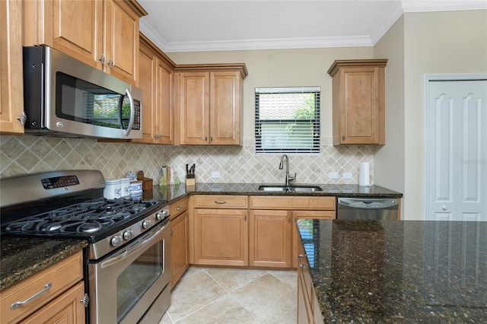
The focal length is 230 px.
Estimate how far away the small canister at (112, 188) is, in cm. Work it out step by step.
Edges: (112, 179), (112, 199)
Real size ≈ 17.6 cm
Apparent size = 199 − 179 = 20 px
Depth = focal length × real size / apparent size = 230 × 17.6 / 20 = 202.4 cm
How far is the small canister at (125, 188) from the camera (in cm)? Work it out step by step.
Edges: (125, 177), (125, 197)
Real size ≈ 18.1 cm
Apparent size = 197 − 177 = 20 px
Depth = focal length × real size / apparent size = 230 × 18.1 / 20 = 208.2 cm
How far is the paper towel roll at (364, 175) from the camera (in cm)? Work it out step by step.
Edges: (365, 161), (365, 186)
Real size ≈ 31.5 cm
Apparent size = 186 − 161 = 25 px
Depth = focal length × real size / apparent size = 230 × 31.5 / 25 = 289.8 cm
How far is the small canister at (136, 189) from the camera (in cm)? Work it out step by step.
Edges: (136, 180), (136, 199)
Real size ≈ 18.6 cm
Apparent size = 199 − 180 = 19 px
Depth = focal length × real size / apparent size = 230 × 18.6 / 19 = 225.2 cm
